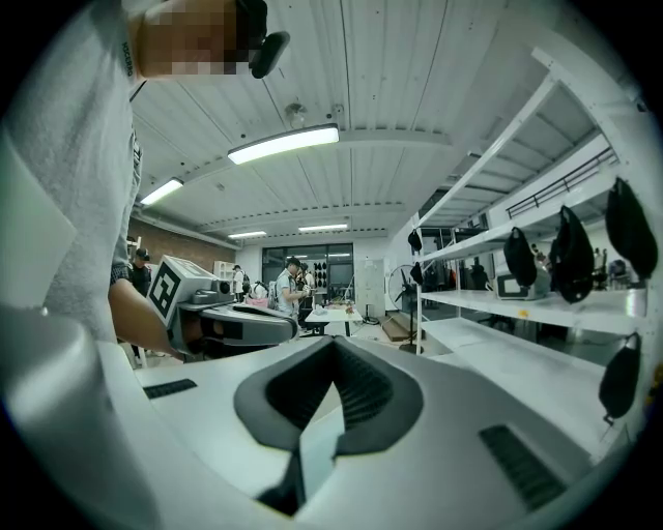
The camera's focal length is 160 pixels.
How much further away from here is point column 261, row 205 than point column 337, row 169?
Answer: Roughly 0.92 m
Of the two, point column 293, row 169 and point column 390, row 268, which is closest to the camera?
Answer: Point column 293, row 169
Does point column 283, row 178 lie beyond 3.2 m of the camera? True or false?
Answer: False
Estimate how far from the lens point column 432, row 130 is.
Answer: Roughly 1.29 m
Point column 378, row 167: less than 3 m from camera? True or false?
Answer: True
Let me check the distance from point column 432, row 130 to point column 293, row 169.
Answer: Roughly 1.89 m
